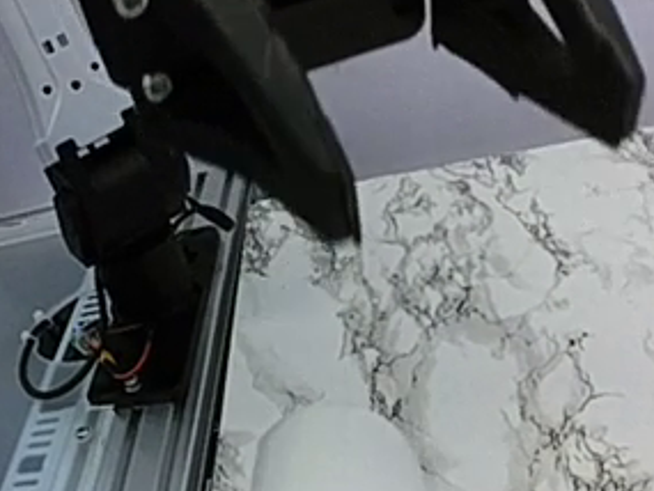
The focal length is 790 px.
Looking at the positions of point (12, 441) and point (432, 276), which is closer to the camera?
point (12, 441)

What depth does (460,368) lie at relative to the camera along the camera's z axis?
45.8 cm

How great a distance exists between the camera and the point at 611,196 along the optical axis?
57.6cm

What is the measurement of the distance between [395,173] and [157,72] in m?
0.588

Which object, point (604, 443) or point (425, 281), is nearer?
point (604, 443)

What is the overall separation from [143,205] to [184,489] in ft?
0.583

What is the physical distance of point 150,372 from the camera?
0.505 m

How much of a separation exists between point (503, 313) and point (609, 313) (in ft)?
0.221

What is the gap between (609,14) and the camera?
0.116 m

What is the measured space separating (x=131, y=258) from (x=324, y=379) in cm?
15.2

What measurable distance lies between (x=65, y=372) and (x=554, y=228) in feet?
1.196

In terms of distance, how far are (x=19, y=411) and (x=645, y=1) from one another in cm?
61.8

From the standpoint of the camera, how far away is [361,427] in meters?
0.094

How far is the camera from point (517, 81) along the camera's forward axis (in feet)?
0.485

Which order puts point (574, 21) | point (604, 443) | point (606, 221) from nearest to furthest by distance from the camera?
point (574, 21), point (604, 443), point (606, 221)

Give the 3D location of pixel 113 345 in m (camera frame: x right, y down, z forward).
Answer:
(-0.145, 0.068, 0.522)

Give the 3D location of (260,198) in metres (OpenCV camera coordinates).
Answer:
(-0.059, -0.041, 0.696)

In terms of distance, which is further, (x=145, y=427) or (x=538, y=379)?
(x=145, y=427)

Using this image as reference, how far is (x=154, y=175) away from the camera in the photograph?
1.592 feet

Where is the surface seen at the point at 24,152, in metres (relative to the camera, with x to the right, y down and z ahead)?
(-0.297, -0.092, 0.737)

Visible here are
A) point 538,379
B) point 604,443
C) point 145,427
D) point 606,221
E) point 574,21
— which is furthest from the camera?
point 606,221

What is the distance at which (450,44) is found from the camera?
0.176m

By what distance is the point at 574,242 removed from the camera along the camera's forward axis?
0.537 metres
